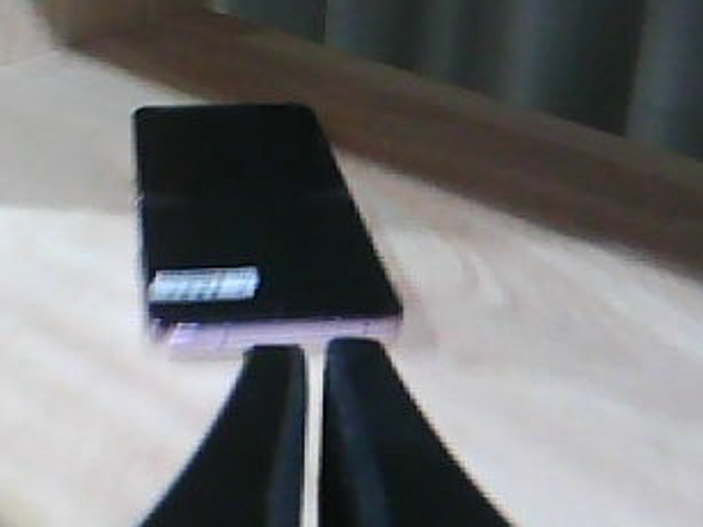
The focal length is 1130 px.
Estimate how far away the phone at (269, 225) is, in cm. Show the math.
True span: about 7.7 cm
Opposite edges: (140, 232), (362, 221)
Apparent span = sqrt((362 - 140)^2 + (232 - 221)^2) = 222 px
Depth = focal length * true span / apparent span = 1130 * 7.7 / 222 = 39.2 cm
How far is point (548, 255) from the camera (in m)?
0.395
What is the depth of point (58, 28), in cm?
53.7
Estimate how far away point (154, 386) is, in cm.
31.6
